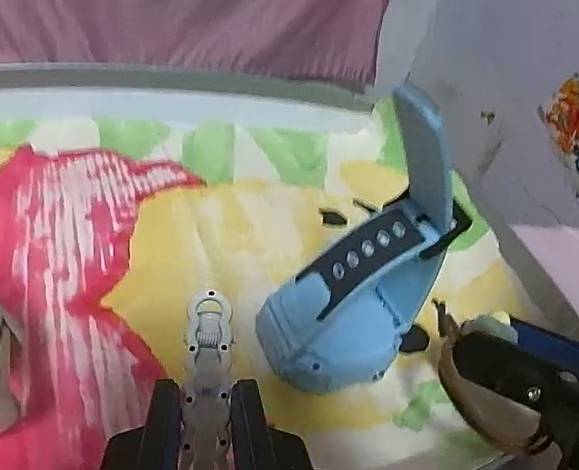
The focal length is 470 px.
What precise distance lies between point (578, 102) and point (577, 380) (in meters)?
1.080

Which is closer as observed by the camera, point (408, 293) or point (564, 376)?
point (564, 376)

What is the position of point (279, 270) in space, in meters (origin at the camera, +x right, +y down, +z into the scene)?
(-0.004, 0.015, 0.204)

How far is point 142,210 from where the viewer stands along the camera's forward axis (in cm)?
20.5

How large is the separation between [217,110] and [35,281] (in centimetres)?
17.2

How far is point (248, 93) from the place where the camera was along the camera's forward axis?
297 mm

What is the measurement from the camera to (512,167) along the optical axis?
44.96 inches

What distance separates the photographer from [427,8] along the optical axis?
1.329 meters

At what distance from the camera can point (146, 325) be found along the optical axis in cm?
15.9

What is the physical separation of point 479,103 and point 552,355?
124.0 cm

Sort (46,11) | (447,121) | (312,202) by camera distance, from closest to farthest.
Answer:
(312,202) → (46,11) → (447,121)

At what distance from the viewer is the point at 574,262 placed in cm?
32.9

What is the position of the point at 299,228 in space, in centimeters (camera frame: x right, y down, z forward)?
(0.5, -0.3, 23.2)

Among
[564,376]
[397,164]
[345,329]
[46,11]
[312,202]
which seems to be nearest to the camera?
[564,376]

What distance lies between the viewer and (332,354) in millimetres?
156

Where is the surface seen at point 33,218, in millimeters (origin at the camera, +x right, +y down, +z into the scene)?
(-107, -9, 178)

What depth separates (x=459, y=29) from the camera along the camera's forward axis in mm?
1274

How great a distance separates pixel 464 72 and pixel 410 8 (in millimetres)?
258

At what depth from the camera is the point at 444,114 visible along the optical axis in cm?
136.9

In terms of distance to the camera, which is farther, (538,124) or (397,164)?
(538,124)

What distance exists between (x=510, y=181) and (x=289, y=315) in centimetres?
117.3

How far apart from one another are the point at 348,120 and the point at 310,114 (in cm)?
2.9
